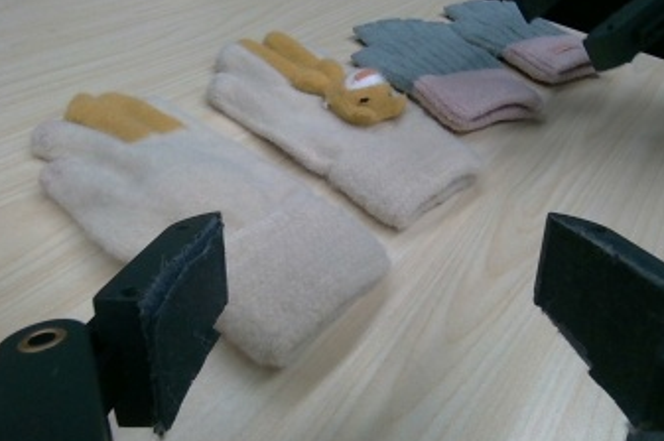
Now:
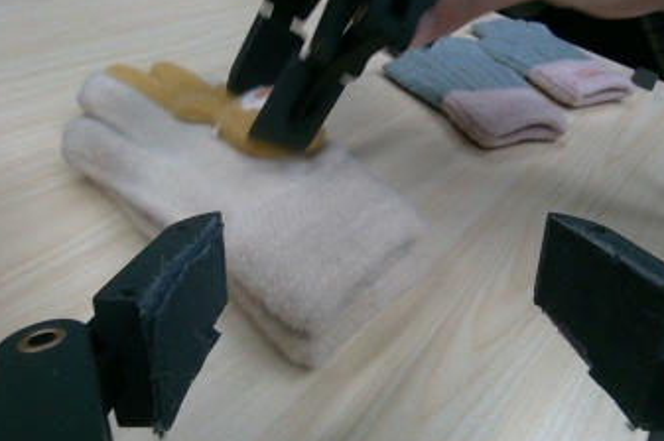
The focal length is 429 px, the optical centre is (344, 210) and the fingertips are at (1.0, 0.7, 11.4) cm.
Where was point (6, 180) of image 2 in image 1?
out of view
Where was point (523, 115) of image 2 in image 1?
[496, 96]
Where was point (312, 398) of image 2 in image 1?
[278, 402]
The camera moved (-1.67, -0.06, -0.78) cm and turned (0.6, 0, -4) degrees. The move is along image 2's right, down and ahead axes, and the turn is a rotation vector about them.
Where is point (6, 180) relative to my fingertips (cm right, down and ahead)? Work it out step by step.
Same point in image 1: out of view, so can't triangulate
Estimated depth ≈ 20.6 cm
Right of the camera ≈ -16.4 cm
Down from the camera ≈ -1.5 cm
Offset = (right, down, depth) - fingertips = (-16.4, -1.5, 20.6) - (1.0, 0.7, 11.4) = (-17.4, -2.2, 9.2) cm
Would closing now pinch that exact spot? no
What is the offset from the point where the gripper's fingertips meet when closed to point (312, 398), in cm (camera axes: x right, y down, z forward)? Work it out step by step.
Same point in image 1: (278, 402)
Lens distortion: small
With the camera's turn undone = (278, 402) rotated by (-0.6, 0, 4) degrees = (264, 402)
Shift in x = 264 - 312 = -48 px
Pixels from centre = 264 - 344 = -80 px
Depth = (focal length · move right - pixels from centre · move ahead) / shift = (429 · (-1.67) - (-80) · (-0.78)) / (-48) = (-716.43 - 62.4) / (-48) = -778.83 / (-48) = 16.2 cm
Right of the camera = (x - centre x) · depth / focal length = (312 - 344) · 16.2 / 429 = -1.2 cm
Down from the camera = (y - centre y) · depth / focal length = (398 - 210) · 16.2 / 429 = 7.1 cm
Offset = (right, down, depth) - fingertips = (-1.2, 7.1, 16.2) - (1.0, 0.7, 11.4) = (-2.2, 6.4, 4.8) cm
Would closing now pinch that exact spot? no
